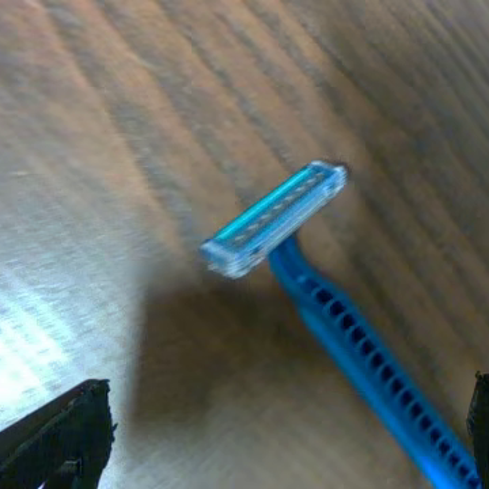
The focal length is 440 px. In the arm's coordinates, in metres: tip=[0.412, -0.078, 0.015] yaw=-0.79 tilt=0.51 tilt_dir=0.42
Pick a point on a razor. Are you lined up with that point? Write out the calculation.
Razor: at (311, 294)
Where the gripper would land: (260, 371)
Error right in the image ≈ 0.013 m
Error up in the image ≈ 0.021 m
Image right, in the arm's axes = (cos(yaw), sin(yaw)) = (cos(-0.79), sin(-0.79)) = (0.704, -0.710)
Image up, in the arm's axes = (-sin(yaw), cos(yaw)) = (0.710, 0.704)
Move = error right × image right + error up × image up = 0.013 × (0.704, -0.710) + 0.021 × (0.710, 0.704) = (0.024, 0.006) m
Goal = tip + move = (0.412, -0.078) + (0.024, 0.006) = (0.436, -0.072) m
Length of the move = √(0.024² + 0.006²) = 0.025 m
Lined up (within 0.02 m)? 0.025 ≥ 0.02, so no
